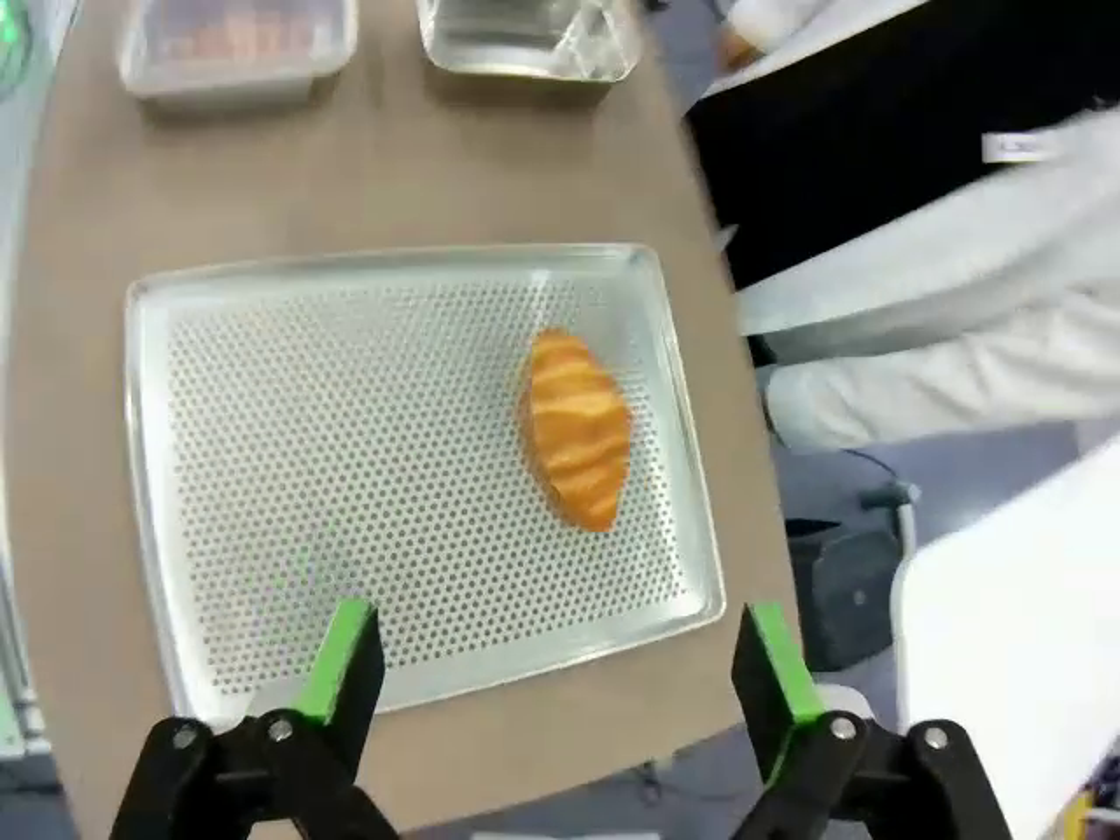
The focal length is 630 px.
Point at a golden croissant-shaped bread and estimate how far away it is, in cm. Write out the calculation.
Location: (576, 429)
Edge pixels: (567, 520), (583, 342)
Apparent size = √((583 − 567)² + (520 − 342)²) = 179 px
Real size ≈ 12.5 cm
Depth = focal length × real size ÷ apparent size = 630 × 12.5 ÷ 179 = 44.0 cm
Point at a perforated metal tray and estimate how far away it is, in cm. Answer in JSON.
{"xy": [265, 440], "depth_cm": 38.7}
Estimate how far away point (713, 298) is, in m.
0.54
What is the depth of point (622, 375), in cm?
49.0
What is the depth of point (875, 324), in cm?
52.9
